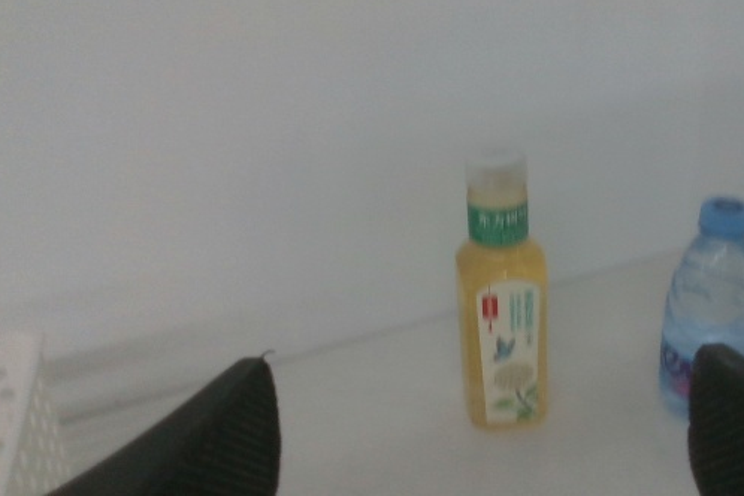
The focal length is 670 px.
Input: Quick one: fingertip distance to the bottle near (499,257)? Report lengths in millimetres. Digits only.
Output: 320
